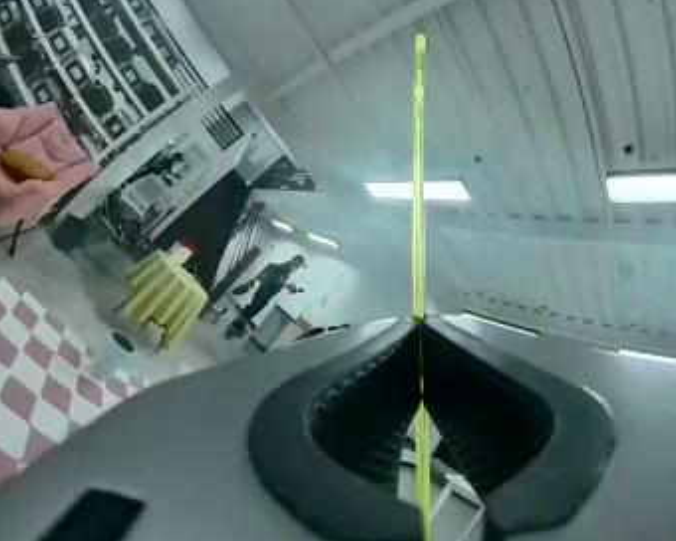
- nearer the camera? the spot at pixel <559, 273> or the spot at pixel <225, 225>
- Of the two, the spot at pixel <559, 273> and the spot at pixel <225, 225>, the one nearest the camera is the spot at pixel <559, 273>.
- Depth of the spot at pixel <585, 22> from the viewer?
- The spot at pixel <585, 22> appears at a camera distance of 0.81 metres.
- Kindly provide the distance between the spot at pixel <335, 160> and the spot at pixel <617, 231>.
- Between the spot at pixel <335, 160> and the spot at pixel <617, 231>, the distance is 3.32 metres.
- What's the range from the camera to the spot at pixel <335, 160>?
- The camera sees the spot at pixel <335, 160> at a depth of 3.85 metres.
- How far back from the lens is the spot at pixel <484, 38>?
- The depth of the spot at pixel <484, 38> is 1.27 metres.
